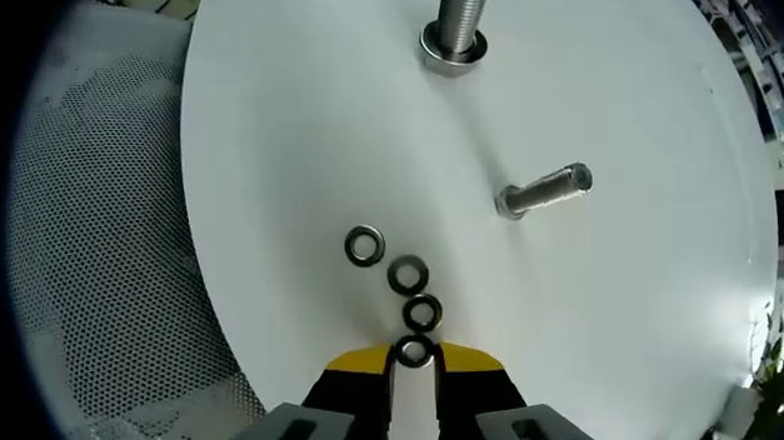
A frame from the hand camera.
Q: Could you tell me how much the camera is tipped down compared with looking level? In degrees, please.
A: 85°
